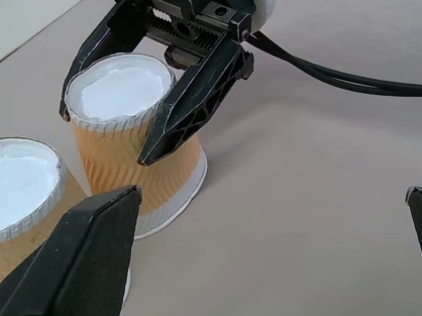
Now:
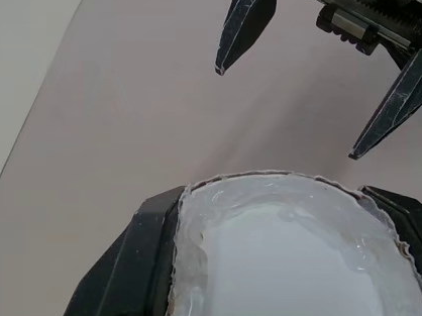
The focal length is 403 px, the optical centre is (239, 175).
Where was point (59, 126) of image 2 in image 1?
[103, 0]
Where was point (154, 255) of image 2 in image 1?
on the gripper
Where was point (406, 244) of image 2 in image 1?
on the gripper
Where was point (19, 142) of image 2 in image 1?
[71, 5]
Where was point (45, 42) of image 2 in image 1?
out of view
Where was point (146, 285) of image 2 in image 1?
on the gripper
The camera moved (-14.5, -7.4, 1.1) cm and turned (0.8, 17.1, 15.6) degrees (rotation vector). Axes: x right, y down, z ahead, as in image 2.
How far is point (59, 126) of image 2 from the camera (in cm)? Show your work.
In image 1: (103, 0)
Lens distortion: small
Without the rotation = (103, 0) rotated by (-0.8, -17.1, -15.6) degrees = (-102, 44)
Shift in x = -102 - 59 = -161 px
Pixels from centre = -102 - 239 = -341 px
Depth = (focal length · move right - pixels from centre · move ahead) / shift = (403 · (-14.5) - (-341) · 1.1) / (-161) = (-5843.5 - (-375.1)) / (-161) = -5468.4 / (-161) = 34.0 cm
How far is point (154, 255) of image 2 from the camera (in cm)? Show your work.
In image 1: it moves with the camera, so can't triangulate
Estimated depth ≈ 6.7 cm
